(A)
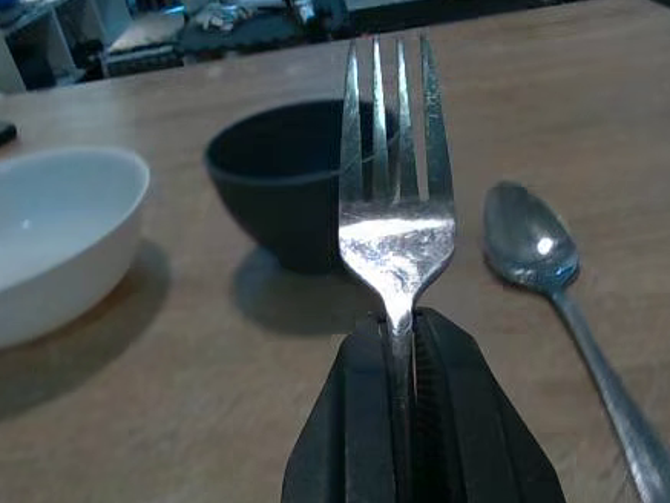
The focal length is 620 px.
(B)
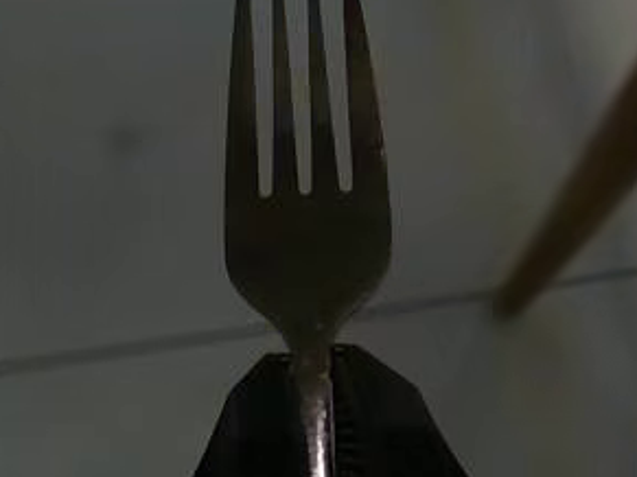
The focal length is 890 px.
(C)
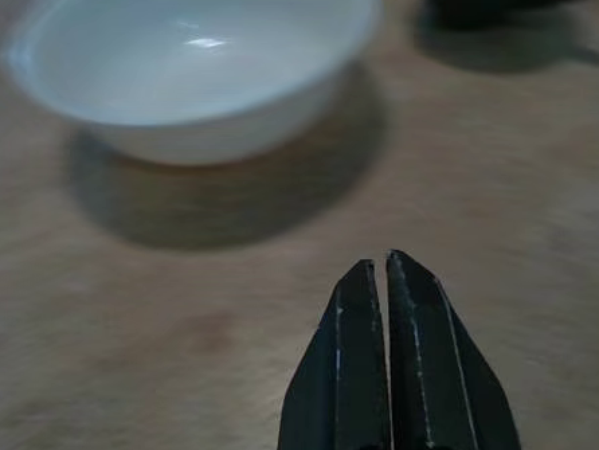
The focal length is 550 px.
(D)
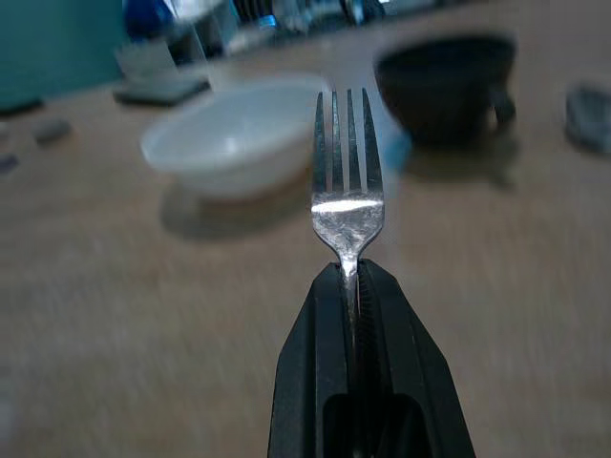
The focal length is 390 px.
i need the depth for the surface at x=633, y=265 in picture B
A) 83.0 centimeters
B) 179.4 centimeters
A
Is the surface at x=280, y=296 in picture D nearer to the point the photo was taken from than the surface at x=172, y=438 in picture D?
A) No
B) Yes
A
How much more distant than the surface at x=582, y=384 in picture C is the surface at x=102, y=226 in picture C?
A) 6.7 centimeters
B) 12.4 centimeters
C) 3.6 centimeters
A
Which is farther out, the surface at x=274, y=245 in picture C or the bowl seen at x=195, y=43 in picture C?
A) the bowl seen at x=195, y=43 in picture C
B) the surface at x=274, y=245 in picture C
A
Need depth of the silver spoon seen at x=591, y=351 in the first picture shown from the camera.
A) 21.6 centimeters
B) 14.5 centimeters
A
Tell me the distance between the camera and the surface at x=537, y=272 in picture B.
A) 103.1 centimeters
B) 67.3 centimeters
B
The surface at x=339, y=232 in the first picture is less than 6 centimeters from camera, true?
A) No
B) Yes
A
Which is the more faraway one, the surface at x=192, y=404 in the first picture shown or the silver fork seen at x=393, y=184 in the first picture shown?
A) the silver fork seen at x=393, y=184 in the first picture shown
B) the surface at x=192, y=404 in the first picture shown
B
